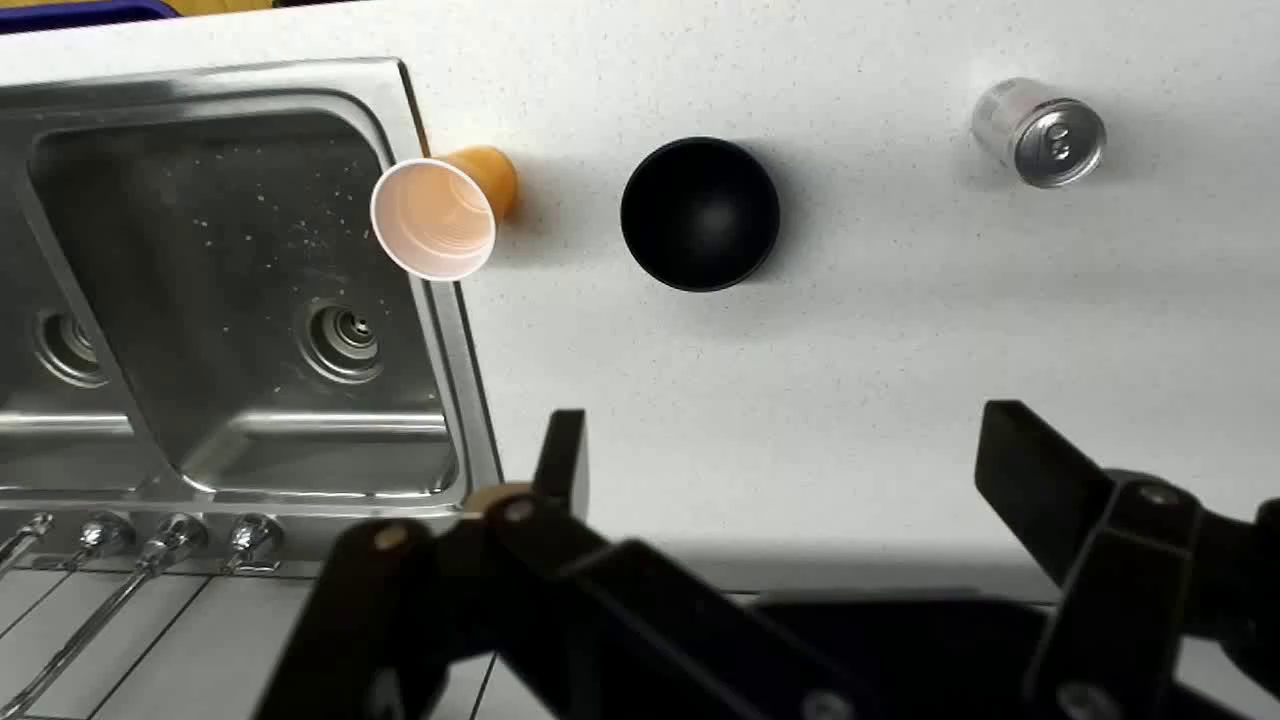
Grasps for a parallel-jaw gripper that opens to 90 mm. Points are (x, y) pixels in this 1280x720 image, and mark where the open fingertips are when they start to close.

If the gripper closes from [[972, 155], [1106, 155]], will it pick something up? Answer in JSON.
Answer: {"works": true}

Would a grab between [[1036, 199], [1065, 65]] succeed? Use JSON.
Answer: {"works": true}

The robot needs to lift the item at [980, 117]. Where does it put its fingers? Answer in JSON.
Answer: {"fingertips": [[1003, 187], [1084, 82]]}

